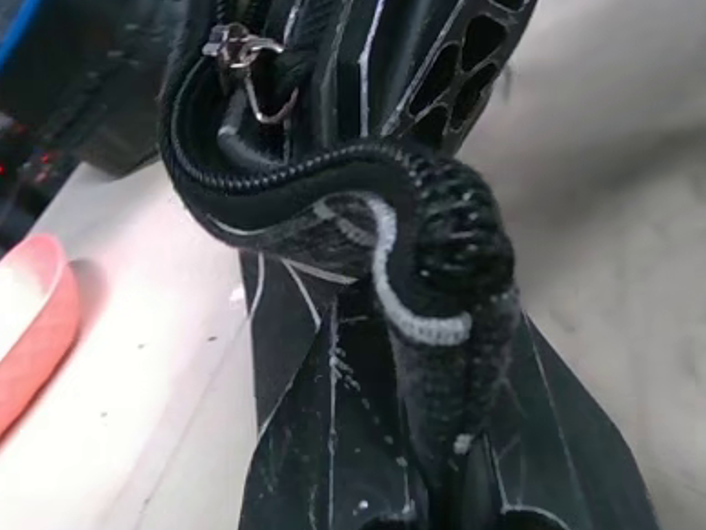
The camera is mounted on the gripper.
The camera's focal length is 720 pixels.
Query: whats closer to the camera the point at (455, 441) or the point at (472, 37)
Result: point at (455, 441)
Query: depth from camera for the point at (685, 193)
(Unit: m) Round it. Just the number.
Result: 0.16
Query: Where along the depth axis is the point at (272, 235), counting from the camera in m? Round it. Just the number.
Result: 0.08
